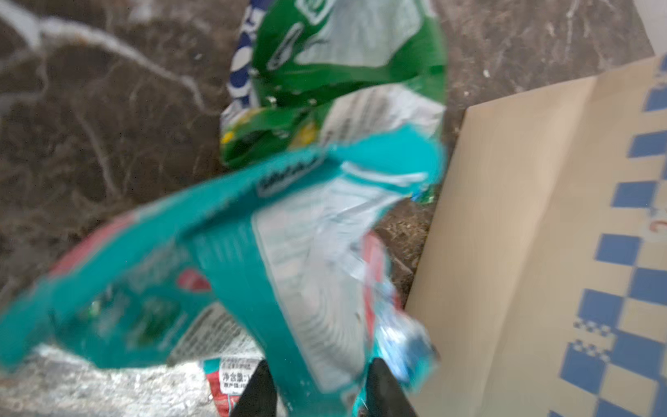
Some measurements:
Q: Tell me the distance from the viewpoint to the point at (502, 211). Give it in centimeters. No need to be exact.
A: 17 centimeters
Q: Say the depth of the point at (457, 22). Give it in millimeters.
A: 217 millimeters
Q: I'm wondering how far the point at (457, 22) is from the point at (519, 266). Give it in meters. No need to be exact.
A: 0.18 meters
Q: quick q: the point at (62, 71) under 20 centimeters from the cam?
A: Yes
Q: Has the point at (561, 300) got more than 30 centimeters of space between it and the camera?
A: No
